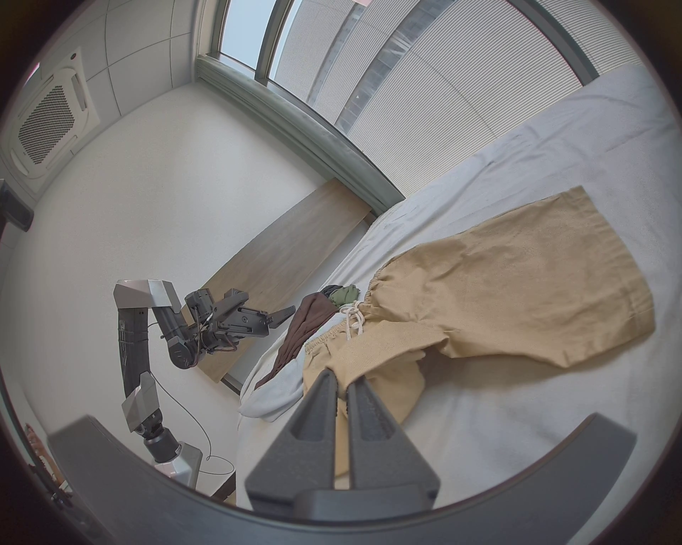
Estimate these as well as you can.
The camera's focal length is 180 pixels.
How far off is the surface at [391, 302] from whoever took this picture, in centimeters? 30.9 centimeters.
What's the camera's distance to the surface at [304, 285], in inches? 41.5 inches.
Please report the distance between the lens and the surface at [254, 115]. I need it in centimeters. 119.7 centimeters.
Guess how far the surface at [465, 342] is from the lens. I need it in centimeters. 14.9 centimeters.
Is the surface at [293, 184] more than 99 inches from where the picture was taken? No.
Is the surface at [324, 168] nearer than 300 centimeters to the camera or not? Yes.
